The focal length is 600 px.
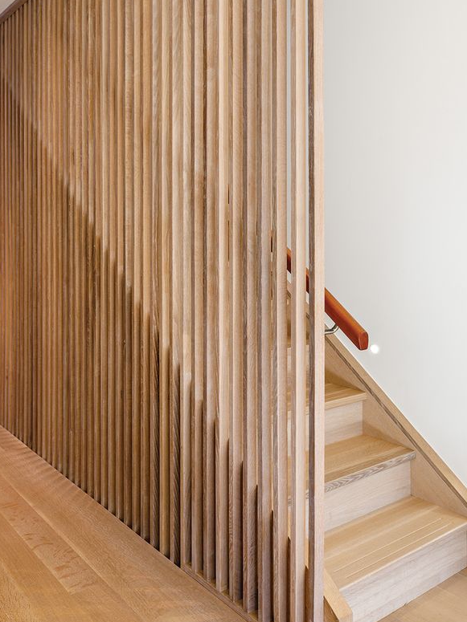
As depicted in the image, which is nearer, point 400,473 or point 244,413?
point 244,413

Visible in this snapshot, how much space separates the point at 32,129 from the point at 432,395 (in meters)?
2.41

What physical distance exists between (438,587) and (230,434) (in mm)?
992

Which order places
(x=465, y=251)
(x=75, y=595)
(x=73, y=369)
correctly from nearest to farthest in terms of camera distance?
(x=75, y=595)
(x=465, y=251)
(x=73, y=369)

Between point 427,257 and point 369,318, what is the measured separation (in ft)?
1.39

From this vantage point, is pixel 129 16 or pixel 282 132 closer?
pixel 282 132

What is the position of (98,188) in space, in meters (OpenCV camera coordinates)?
(-0.59, -0.54, 2.62)

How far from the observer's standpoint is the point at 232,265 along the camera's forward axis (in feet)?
6.28

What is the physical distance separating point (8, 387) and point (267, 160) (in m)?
2.56

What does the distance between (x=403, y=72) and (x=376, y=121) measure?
23cm

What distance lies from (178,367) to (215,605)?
31.0 inches

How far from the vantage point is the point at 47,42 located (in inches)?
118

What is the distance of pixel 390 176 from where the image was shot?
2668 mm

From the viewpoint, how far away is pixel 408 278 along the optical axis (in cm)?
261

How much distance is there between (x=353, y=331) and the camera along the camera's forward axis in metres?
2.53

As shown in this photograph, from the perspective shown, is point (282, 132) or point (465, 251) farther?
point (465, 251)

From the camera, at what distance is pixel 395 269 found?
8.75 feet

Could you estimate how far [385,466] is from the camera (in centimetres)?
245

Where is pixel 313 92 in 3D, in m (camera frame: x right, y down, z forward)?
(0.22, -0.60, 1.64)

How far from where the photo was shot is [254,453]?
1.90 meters

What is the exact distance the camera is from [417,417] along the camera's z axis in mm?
2624

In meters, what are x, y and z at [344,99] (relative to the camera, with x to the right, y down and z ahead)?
(0.53, -1.02, 2.88)

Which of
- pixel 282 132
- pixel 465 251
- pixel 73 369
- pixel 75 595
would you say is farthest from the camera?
pixel 73 369
